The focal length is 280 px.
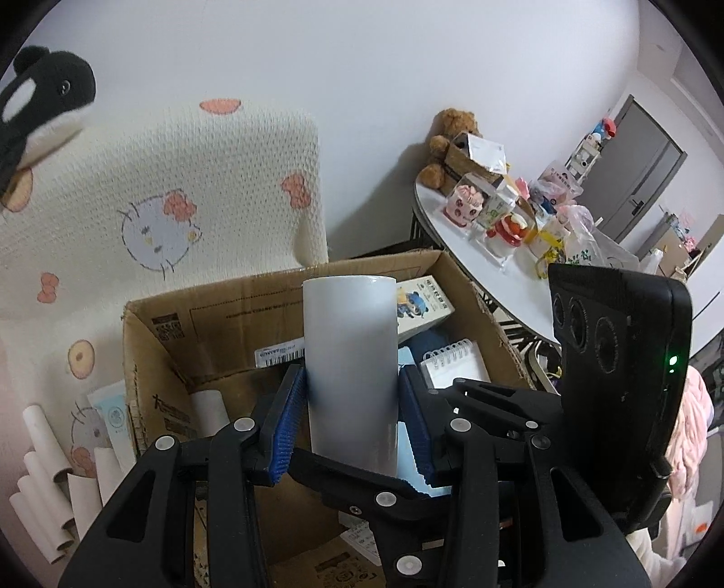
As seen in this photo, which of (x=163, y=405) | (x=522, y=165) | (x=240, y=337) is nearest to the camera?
(x=163, y=405)

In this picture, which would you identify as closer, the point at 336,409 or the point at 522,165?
the point at 336,409

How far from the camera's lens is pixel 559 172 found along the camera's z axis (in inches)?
59.10

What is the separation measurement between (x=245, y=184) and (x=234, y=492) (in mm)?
347

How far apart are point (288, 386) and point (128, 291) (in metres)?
0.368

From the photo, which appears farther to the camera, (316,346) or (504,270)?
(504,270)

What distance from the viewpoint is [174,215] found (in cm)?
28.0

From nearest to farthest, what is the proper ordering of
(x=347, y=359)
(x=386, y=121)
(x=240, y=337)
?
(x=347, y=359) < (x=240, y=337) < (x=386, y=121)

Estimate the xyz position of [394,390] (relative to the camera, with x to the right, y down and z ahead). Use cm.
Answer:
(1.6, 3.8, 11.4)

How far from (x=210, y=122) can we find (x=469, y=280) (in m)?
0.332

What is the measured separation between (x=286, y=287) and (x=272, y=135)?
20.8 centimetres

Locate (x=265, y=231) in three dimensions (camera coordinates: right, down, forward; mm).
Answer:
(-137, -104, 391)

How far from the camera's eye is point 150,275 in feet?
1.036

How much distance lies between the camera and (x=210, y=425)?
239mm

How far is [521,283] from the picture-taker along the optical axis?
57.0cm

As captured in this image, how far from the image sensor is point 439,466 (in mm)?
63

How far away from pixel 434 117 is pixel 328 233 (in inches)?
17.22

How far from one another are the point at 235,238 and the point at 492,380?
1.238 feet

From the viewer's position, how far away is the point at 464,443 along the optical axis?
66 millimetres

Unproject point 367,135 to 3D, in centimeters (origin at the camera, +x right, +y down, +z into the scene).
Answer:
(2.3, -36.9, 54.2)

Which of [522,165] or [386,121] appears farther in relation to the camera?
[522,165]

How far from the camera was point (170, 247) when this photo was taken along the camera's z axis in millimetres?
309

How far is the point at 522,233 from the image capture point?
20.29 inches
